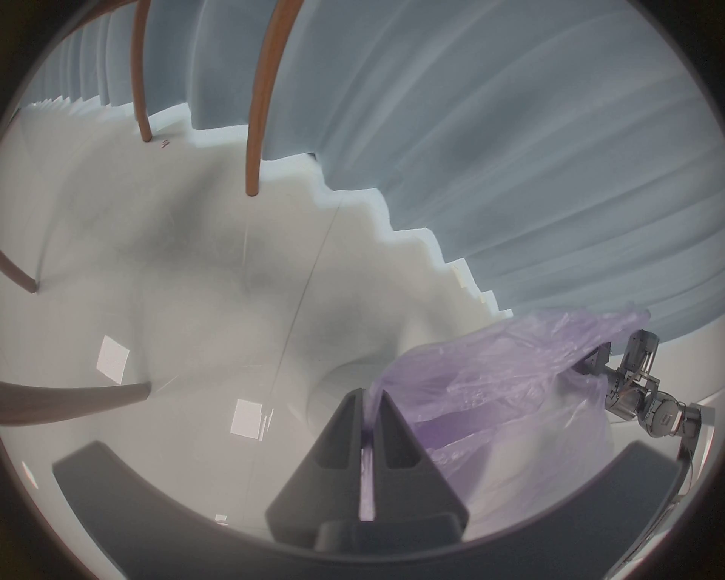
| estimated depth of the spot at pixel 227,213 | 32.6 cm. |
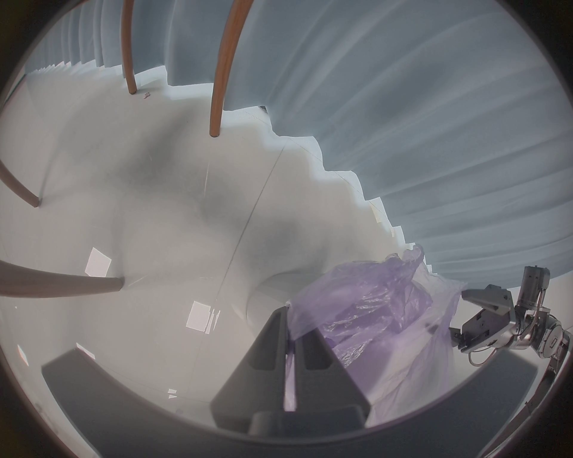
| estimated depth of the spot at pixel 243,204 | 36.9 cm. |
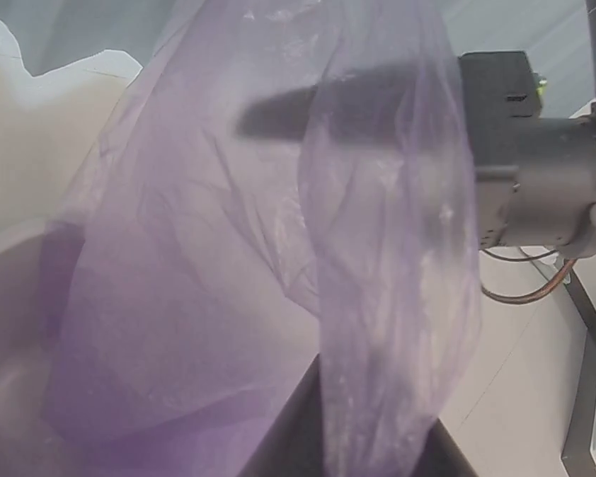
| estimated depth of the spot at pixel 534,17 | 70.0 cm. |
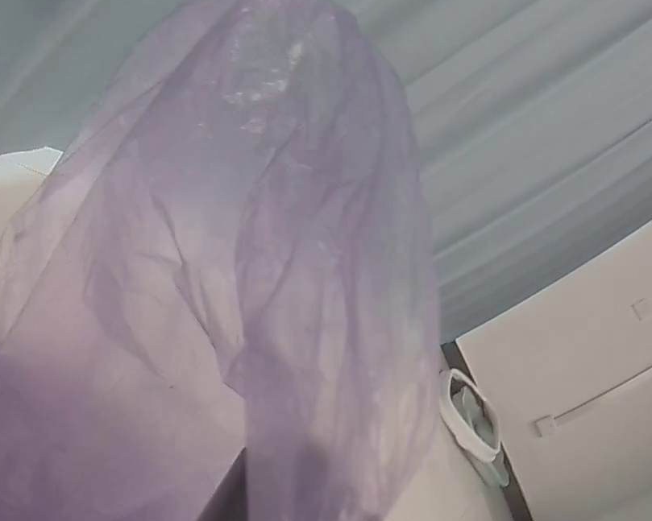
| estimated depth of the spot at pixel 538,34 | 60.0 cm. |
